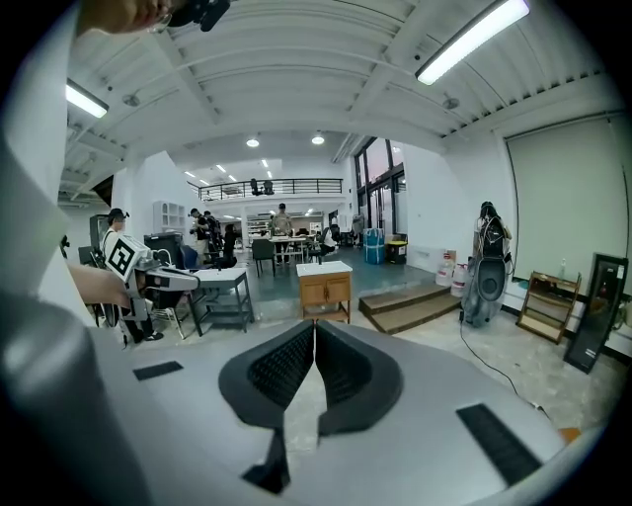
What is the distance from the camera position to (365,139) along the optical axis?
5.406m

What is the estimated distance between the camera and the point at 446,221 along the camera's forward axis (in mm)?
2419

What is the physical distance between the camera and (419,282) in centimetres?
234.7

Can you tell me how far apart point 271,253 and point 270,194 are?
5823mm

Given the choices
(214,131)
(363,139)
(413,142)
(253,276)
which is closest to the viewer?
(214,131)

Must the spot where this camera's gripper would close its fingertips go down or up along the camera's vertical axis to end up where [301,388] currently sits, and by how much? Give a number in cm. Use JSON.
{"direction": "down", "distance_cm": 107.5}

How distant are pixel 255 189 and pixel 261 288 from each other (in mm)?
6885

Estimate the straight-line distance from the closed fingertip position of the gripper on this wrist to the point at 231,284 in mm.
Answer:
1704

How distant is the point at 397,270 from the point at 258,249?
2961 millimetres

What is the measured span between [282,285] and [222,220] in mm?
7674

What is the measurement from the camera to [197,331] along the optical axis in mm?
1495

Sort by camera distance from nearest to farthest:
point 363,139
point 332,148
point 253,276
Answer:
point 253,276
point 363,139
point 332,148

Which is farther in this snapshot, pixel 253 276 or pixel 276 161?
pixel 276 161

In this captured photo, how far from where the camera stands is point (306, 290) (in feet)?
5.276

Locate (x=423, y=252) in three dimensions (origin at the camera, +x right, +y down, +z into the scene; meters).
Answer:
(2.316, 0.043, 2.931)

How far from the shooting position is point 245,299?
1765 mm

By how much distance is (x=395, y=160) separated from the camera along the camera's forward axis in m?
4.194

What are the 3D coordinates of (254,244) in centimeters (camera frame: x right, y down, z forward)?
(-125.1, -11.8, 284.2)

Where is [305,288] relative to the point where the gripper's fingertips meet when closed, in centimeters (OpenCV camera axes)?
(-12.5, 35.4, 149.6)

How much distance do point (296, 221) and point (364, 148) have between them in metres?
5.122

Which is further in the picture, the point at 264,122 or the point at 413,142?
the point at 413,142

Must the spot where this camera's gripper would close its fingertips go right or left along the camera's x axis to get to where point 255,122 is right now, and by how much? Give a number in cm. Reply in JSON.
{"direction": "left", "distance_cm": 80.0}

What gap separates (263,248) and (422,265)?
3441mm

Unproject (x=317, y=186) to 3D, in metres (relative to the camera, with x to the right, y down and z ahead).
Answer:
(-0.018, -3.433, 7.697)

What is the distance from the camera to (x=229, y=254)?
273.0cm

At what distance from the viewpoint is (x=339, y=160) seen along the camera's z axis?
7.662 meters
